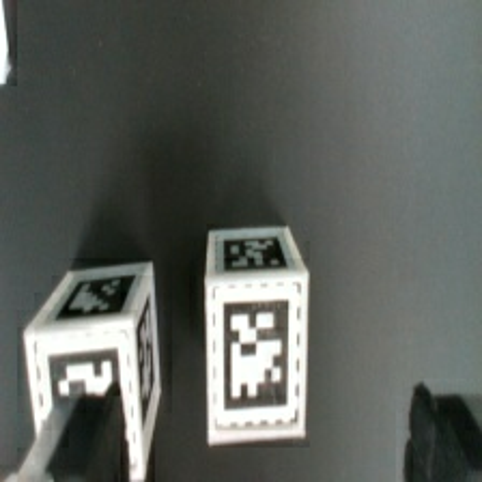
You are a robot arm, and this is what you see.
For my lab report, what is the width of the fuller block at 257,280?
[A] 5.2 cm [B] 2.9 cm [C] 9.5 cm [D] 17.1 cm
B

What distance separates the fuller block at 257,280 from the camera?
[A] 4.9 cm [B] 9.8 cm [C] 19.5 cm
B

